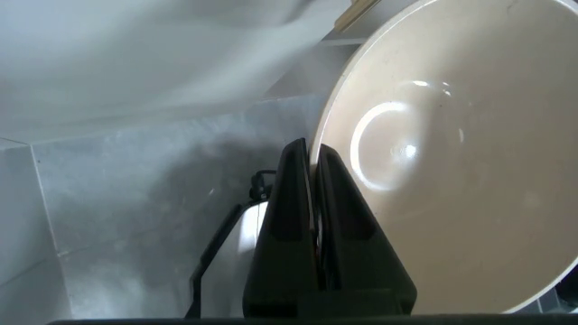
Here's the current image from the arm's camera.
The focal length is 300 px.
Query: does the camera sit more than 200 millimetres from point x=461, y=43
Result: nope
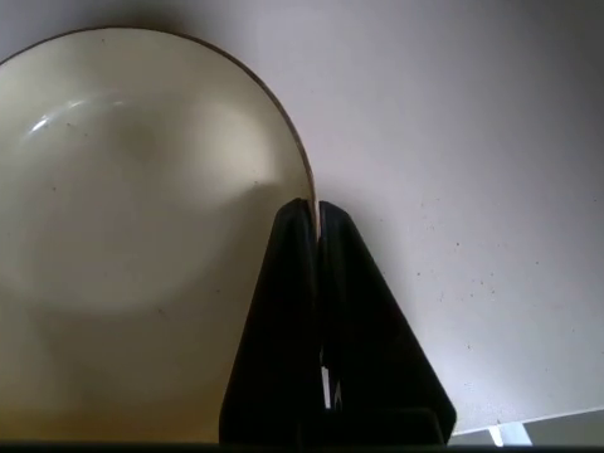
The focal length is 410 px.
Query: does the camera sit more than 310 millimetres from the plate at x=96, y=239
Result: nope
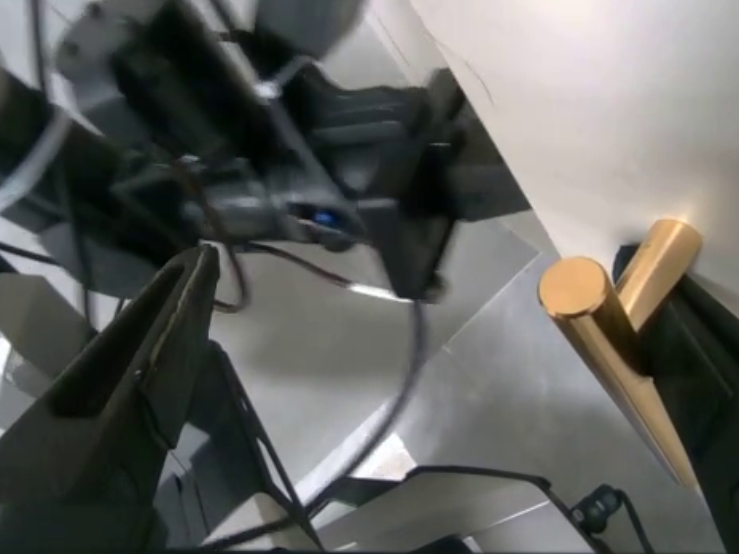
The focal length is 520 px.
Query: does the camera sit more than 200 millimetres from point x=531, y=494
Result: yep
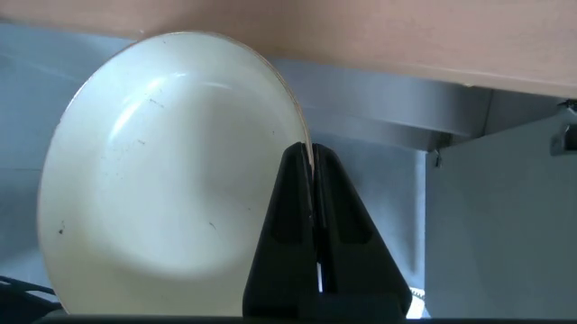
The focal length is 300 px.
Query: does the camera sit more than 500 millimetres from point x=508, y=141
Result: nope
